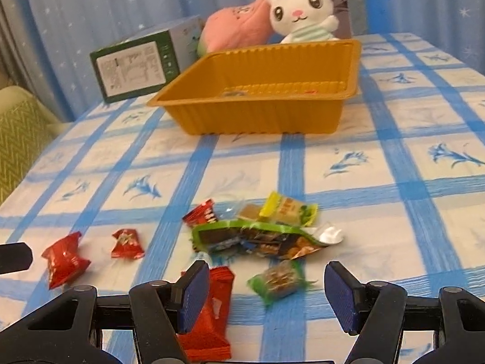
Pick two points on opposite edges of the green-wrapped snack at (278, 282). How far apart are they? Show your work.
True size ≈ 2.4 cm
Opposite edges: (271, 266), (285, 296)
Size in the image = √((285 - 271)² + (296 - 266)²) = 33 px
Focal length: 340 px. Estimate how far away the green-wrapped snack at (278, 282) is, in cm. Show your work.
Depth = focal length × true size / size in the image = 340 × 2.4 / 33 = 24.7 cm
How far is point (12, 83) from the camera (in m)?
1.226
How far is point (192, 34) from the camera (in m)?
0.737
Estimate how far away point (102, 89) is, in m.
0.685
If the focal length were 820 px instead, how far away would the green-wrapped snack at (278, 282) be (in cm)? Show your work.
Depth = focal length × true size / size in the image = 820 × 2.4 / 33 = 59.6 cm
